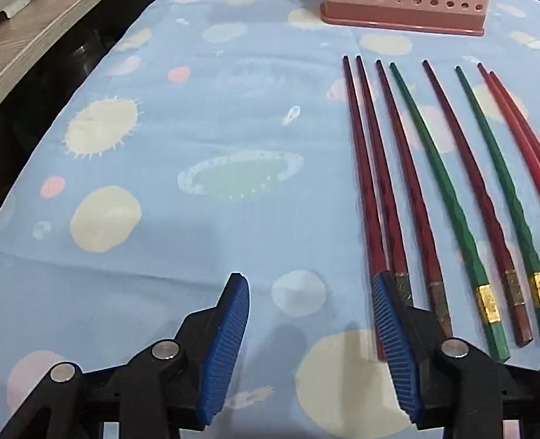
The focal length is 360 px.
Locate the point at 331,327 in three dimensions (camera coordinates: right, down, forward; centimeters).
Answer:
(2.7, 4.9, 15.6)

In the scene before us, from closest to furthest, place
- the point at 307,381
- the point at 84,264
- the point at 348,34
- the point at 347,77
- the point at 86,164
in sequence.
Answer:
1. the point at 307,381
2. the point at 84,264
3. the point at 86,164
4. the point at 347,77
5. the point at 348,34

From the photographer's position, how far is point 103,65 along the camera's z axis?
0.308 m

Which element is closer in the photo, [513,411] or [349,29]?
[513,411]

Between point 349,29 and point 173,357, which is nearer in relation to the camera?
point 173,357

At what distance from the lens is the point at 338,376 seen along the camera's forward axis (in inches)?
5.62

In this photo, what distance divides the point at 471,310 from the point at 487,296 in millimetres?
10

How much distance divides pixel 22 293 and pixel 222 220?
0.426 ft

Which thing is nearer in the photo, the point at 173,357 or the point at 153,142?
the point at 173,357

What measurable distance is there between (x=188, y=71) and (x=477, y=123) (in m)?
0.236

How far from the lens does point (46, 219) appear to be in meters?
0.202

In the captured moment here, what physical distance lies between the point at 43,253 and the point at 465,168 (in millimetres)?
266

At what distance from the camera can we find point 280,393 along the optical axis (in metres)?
0.141

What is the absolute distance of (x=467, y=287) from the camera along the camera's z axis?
15.9cm

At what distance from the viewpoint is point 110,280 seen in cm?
17.7

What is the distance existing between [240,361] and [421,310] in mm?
87

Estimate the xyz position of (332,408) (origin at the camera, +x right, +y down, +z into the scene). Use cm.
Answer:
(2.4, 8.0, 13.5)

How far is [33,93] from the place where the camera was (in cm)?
48.4

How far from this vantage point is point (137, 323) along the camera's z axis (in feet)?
0.533

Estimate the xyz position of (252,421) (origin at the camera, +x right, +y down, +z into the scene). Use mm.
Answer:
(-9, 85, 134)

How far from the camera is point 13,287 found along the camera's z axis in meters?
0.174

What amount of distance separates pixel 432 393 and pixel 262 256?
0.121 m

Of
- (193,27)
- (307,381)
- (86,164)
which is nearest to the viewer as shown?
(307,381)
